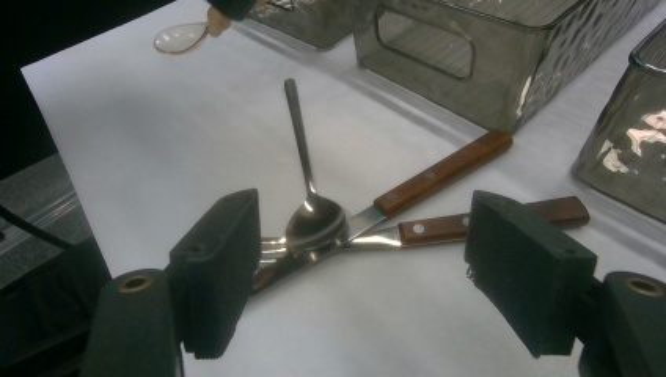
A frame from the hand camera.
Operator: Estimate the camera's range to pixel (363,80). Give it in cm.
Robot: about 29.1 centimeters
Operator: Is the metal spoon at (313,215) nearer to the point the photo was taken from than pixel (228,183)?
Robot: yes
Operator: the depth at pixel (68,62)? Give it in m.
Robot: about 0.401 meters
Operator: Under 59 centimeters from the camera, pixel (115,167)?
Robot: yes
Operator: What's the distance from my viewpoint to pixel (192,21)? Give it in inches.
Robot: about 16.4 inches
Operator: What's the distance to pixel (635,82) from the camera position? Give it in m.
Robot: about 0.145 meters
